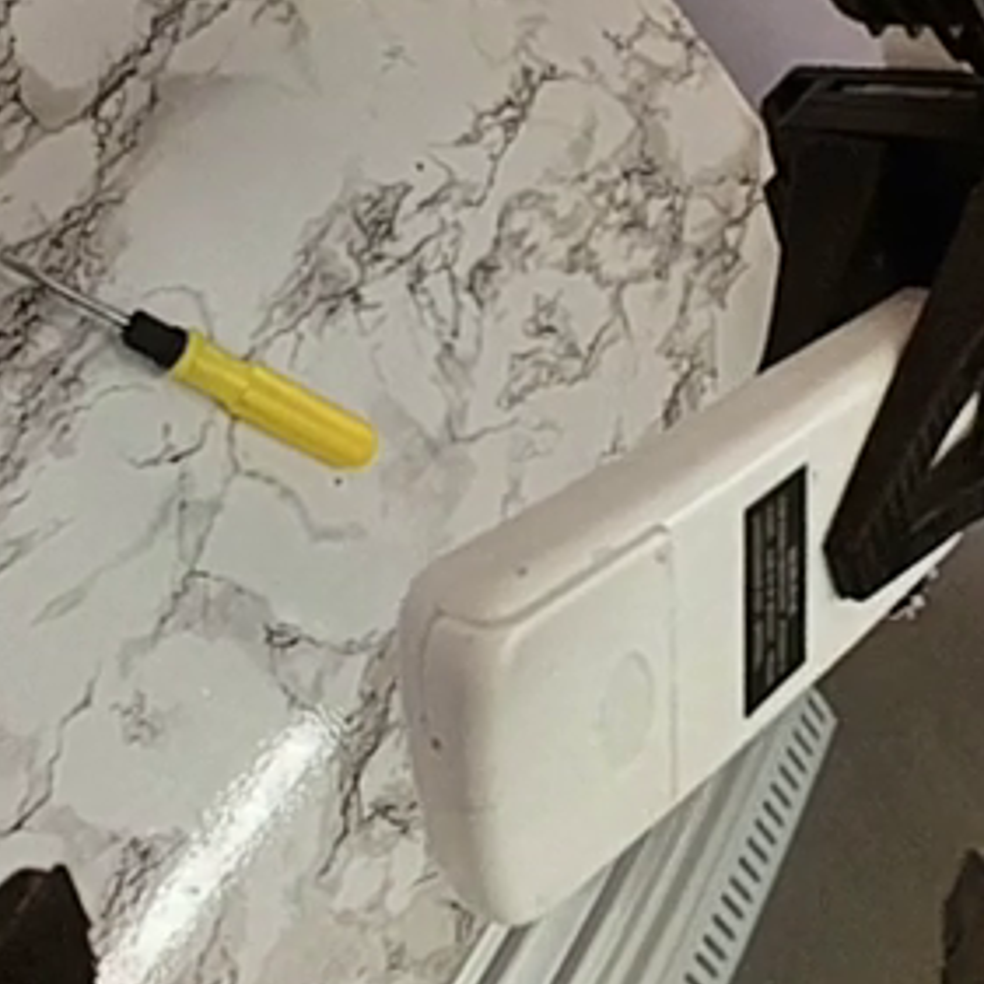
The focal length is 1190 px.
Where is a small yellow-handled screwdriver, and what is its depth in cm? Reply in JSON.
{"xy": [253, 393], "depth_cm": 39.2}
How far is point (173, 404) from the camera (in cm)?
38.5
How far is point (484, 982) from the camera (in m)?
0.378
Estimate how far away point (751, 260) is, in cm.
66.2
